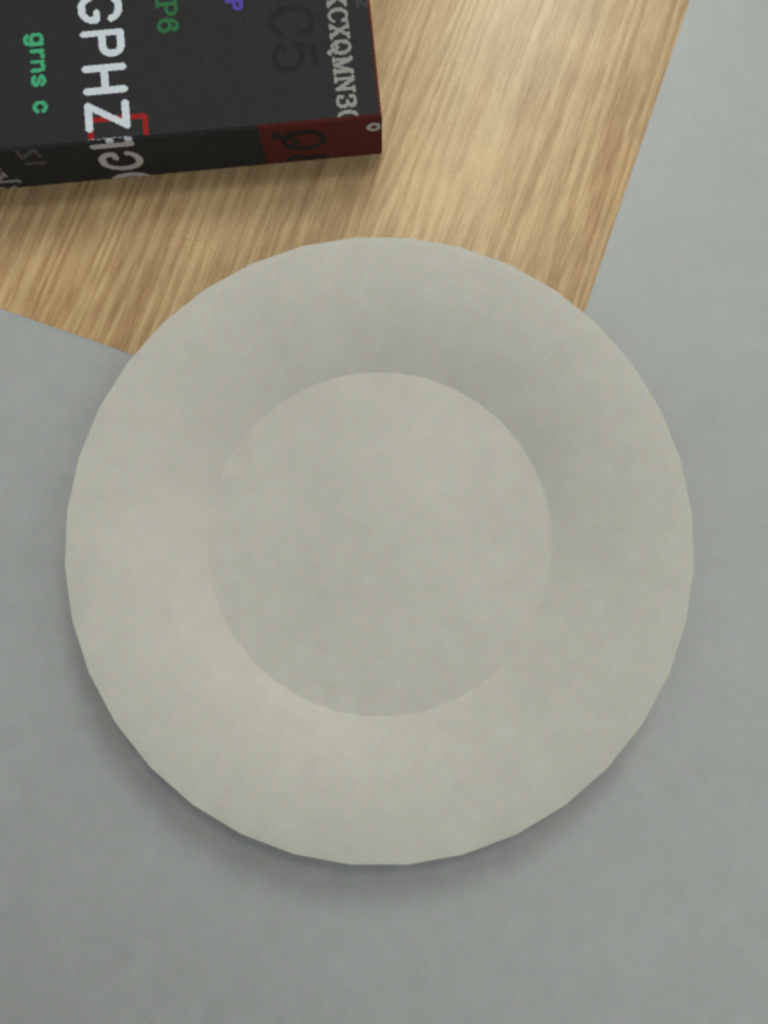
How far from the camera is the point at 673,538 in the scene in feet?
0.832

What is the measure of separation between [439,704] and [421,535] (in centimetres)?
5.7

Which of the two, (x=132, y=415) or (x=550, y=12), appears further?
(x=550, y=12)

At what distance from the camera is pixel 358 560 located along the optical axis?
262 mm

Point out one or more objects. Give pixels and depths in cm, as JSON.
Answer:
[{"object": "plate", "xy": [379, 551], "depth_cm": 26.3}]

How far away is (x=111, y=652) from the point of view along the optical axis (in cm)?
25.0

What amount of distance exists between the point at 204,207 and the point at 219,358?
6.2 centimetres

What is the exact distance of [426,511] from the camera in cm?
26.4

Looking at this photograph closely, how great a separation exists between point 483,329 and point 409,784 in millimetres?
154

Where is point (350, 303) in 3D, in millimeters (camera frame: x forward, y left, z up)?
(264, 12, 72)

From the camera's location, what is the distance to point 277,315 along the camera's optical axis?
26.3 cm

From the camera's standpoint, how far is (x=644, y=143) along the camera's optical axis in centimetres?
28.2

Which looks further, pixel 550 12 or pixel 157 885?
pixel 550 12

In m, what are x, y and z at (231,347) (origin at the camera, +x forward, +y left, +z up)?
(0.262, 0.052, 0.056)

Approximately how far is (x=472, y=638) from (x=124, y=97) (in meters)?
0.217

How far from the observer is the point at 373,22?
11.26 inches

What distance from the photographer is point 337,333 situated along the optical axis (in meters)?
0.265
